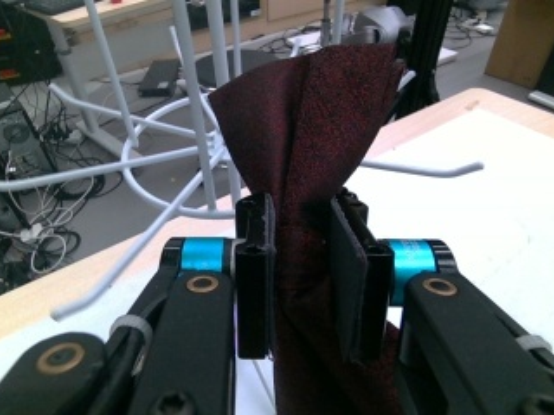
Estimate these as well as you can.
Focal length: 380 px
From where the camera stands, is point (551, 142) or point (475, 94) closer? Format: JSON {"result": "point (551, 142)"}
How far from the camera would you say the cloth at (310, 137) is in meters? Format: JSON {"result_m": 0.090}
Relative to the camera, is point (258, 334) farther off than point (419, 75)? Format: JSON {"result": false}
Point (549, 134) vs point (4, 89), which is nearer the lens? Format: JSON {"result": "point (549, 134)"}
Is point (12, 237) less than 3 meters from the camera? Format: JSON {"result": true}
